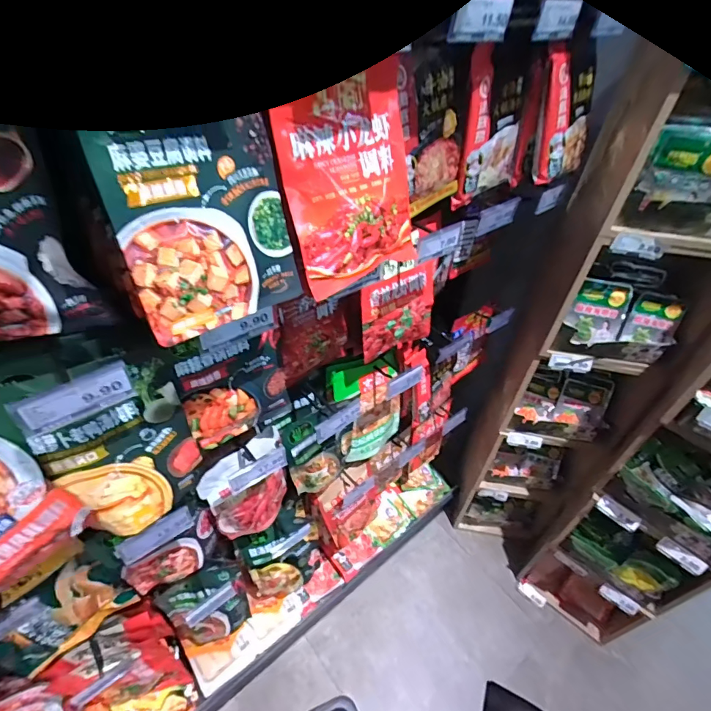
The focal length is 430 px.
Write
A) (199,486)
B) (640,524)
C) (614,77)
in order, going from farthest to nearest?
(640,524) > (614,77) > (199,486)

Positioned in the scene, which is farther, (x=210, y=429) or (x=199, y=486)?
(x=199, y=486)

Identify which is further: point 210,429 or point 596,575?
point 596,575

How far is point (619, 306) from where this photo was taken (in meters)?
0.873

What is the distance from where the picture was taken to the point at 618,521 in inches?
38.28

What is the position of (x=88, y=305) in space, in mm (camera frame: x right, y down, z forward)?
(-264, -50, 419)

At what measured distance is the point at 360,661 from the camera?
1.218 meters

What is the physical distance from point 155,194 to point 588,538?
125.8 cm

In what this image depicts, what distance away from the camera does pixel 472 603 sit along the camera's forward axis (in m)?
1.358

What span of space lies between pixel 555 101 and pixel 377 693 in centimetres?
145.0

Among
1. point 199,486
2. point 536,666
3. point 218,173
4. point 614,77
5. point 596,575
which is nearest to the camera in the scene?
point 218,173

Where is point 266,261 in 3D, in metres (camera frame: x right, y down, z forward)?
(-0.095, -0.100, 0.453)

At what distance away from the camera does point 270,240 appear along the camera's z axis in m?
0.452

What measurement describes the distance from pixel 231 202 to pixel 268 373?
292 mm

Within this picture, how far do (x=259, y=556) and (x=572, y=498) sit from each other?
919 millimetres

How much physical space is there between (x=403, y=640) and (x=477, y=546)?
0.399 m

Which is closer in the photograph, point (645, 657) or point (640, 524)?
point (640, 524)

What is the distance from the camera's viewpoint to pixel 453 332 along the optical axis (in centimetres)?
108.5

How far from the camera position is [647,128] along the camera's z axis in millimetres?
669

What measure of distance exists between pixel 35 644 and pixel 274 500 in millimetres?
436

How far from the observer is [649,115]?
0.671m

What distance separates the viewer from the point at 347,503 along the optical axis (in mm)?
1075

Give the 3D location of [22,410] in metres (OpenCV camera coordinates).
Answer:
(-0.301, 0.050, 0.385)
